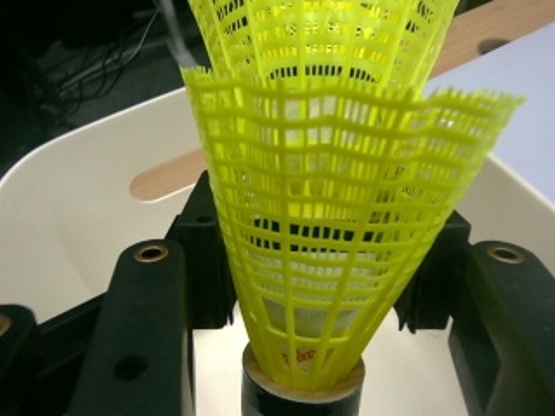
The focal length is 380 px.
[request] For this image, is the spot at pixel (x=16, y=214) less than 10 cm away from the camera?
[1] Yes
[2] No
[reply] 2
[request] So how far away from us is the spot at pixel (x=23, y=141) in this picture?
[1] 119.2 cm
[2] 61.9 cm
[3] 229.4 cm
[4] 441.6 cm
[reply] 1
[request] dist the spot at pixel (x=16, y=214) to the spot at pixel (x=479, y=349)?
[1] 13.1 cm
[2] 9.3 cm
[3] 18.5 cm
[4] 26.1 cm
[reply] 3
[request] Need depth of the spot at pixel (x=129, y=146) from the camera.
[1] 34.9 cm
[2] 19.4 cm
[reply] 2
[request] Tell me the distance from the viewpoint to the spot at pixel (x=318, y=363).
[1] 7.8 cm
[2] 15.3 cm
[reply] 1
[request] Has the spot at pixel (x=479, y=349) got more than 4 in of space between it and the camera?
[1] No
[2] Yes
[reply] 1
